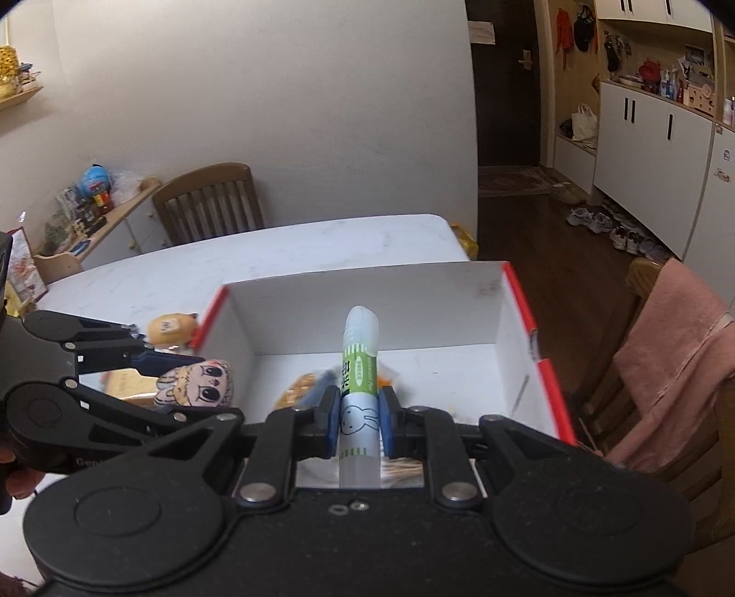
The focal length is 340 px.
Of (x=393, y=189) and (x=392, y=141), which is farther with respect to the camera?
(x=393, y=189)

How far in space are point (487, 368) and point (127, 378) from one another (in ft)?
1.342

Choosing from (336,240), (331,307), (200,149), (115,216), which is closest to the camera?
(331,307)

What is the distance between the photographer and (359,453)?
118mm

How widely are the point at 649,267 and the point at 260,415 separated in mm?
559

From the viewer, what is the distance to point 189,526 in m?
0.042

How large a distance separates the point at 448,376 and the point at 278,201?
1113 mm

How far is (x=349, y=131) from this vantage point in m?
1.078

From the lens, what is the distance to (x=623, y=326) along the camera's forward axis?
45.5 cm

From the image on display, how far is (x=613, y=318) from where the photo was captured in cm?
47.9

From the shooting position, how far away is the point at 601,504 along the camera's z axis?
0.044 m

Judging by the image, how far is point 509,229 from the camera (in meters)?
1.849

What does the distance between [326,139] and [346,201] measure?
254 mm

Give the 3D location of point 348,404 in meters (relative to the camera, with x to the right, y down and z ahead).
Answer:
(-0.005, 0.035, 0.132)

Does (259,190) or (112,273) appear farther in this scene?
(259,190)

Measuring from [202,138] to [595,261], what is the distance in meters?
1.937

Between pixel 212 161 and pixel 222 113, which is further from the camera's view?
pixel 212 161

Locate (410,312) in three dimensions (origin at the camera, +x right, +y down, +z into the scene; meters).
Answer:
(0.047, -0.001, 0.324)

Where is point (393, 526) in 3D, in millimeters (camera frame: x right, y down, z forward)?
(5, 35, 49)

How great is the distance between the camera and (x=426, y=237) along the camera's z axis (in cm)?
52.2

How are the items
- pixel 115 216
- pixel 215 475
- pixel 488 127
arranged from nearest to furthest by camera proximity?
pixel 215 475, pixel 115 216, pixel 488 127

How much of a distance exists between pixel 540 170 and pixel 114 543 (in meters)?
3.106

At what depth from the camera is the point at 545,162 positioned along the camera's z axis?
239.5cm
